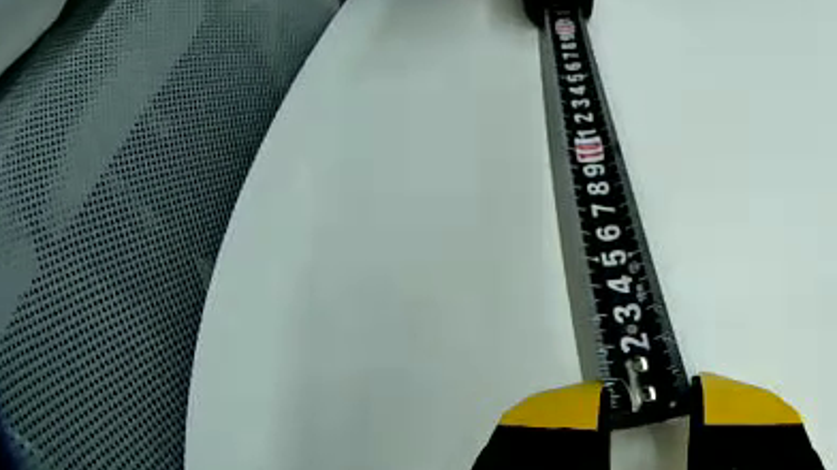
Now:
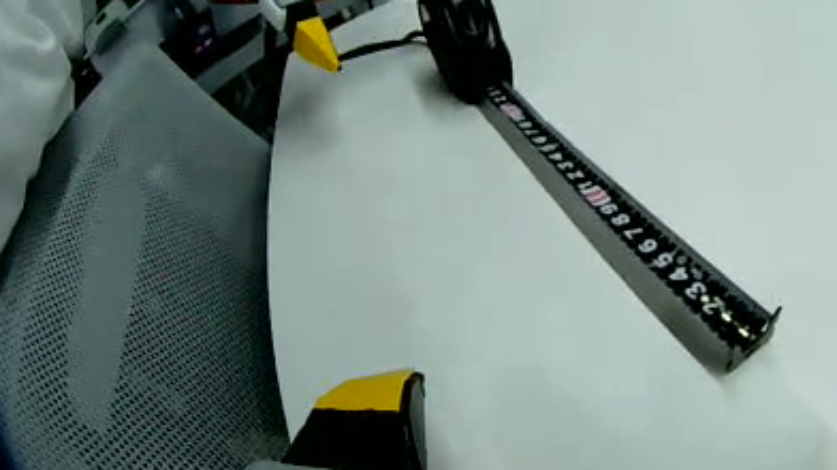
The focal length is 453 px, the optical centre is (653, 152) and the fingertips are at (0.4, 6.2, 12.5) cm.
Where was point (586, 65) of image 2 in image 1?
[676, 23]
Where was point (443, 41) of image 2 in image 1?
out of view
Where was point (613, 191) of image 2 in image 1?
[611, 149]
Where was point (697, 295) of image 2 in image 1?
[625, 320]
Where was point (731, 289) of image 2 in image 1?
[665, 333]
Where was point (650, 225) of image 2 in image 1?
[625, 208]
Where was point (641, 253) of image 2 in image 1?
[594, 239]
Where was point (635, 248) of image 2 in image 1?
[590, 231]
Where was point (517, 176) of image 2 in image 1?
[532, 109]
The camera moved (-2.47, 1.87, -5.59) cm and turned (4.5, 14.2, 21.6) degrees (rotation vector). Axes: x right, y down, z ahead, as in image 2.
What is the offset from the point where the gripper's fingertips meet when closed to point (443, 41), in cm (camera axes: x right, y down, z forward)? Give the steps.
Match in image 1: out of view, so can't triangulate
Estimated depth ≈ 29.3 cm
Right of the camera ≈ -15.1 cm
Down from the camera ≈ -7.9 cm
Offset = (right, down, depth) − fingertips = (-15.1, -7.9, 29.3) − (0.4, 6.2, 12.5) = (-15.5, -14.1, 16.8) cm
If I closed now, would that point be between the fingertips? no
